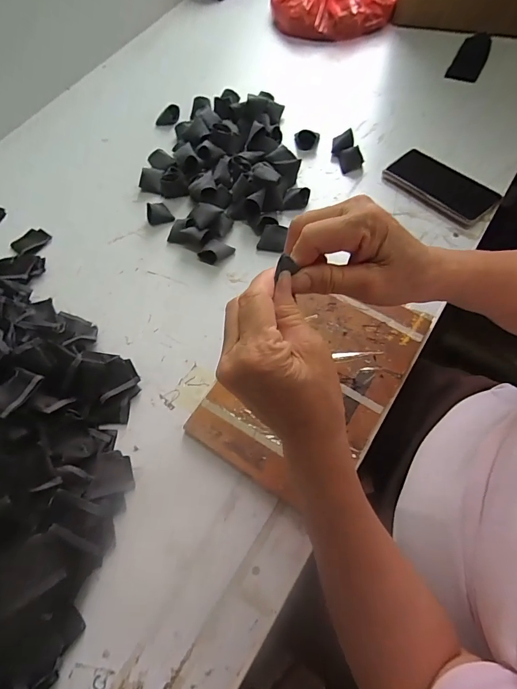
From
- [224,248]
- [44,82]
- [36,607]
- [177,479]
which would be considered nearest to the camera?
[36,607]

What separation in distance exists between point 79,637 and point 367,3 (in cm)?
110.1

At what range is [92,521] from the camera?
38.5 cm

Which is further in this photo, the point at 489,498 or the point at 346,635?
the point at 489,498

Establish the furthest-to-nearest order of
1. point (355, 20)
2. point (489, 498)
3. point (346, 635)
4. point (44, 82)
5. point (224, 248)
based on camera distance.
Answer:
point (44, 82), point (355, 20), point (224, 248), point (489, 498), point (346, 635)

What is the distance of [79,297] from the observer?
0.55m

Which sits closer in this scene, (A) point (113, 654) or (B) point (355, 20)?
(A) point (113, 654)

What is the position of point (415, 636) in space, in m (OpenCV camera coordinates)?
(0.098, 0.181, 0.235)

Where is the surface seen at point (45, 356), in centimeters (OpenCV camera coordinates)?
(-24.6, 1.4, 43.8)

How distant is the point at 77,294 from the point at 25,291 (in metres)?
0.07

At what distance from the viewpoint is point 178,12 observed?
858mm

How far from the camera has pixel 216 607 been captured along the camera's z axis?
1.200 feet

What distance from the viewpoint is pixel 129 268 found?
0.57 m

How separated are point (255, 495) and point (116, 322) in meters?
0.30

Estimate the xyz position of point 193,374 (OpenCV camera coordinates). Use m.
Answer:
(-0.082, 0.038, 0.478)

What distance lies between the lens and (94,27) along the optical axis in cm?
93.3

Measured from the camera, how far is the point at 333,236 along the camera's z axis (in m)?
0.23

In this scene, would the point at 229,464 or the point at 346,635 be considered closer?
the point at 346,635

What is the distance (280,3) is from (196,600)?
3.466 feet

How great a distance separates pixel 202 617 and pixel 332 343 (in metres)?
0.32

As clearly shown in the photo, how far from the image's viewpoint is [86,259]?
58.6 cm

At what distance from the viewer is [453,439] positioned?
39.1cm

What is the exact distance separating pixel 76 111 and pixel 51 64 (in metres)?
0.21
